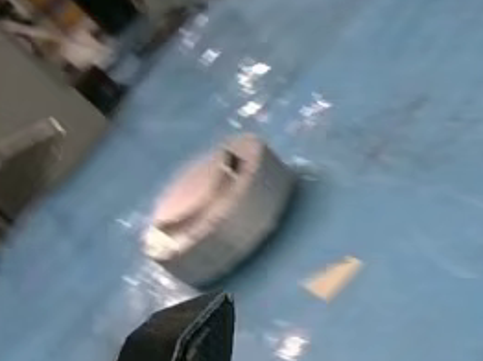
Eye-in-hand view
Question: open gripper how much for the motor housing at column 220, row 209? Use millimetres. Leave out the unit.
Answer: 87

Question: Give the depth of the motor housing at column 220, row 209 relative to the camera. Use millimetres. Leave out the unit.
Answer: 387

